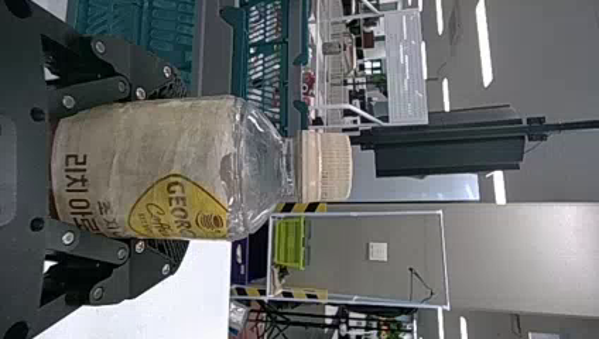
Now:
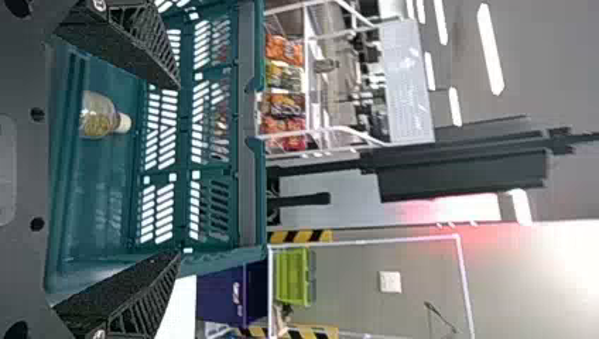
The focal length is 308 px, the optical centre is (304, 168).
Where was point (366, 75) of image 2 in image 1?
[361, 60]
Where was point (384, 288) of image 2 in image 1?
[372, 257]
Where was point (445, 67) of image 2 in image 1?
[440, 57]
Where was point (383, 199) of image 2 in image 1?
[378, 174]
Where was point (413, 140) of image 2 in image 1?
[408, 122]
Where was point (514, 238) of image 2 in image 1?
[491, 215]
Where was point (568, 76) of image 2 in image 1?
[552, 73]
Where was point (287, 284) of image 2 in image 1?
[285, 249]
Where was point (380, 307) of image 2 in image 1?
[368, 273]
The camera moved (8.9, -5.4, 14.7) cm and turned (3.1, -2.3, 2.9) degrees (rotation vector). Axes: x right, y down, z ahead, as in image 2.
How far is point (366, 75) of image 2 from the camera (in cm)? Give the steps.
Same point in image 1: (361, 60)
Lens distortion: small
Corrected for the turn = (361, 60) rotated by (-3.1, 2.3, -2.9) degrees = (368, 75)
Shift in x = 368 - 366 = 2 px, too small to triangulate
Depth by eye: about 829.6 cm
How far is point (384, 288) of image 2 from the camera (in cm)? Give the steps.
Same point in image 1: (372, 257)
Lens distortion: small
Corrected for the turn = (372, 257) rotated by (-3.1, 2.3, -2.9) degrees = (391, 272)
Shift in y = 272 - 288 = -16 px
Pixels from centre = 272 - 168 = 104 px
Depth = (focal length * move down - pixels from centre * move ahead) / shift = (308 * (-5.4) - 104 * 14.7) / (-16) = (-1663.2 - 1528.8) / (-16) = -3192 / (-16) = 199.5 cm
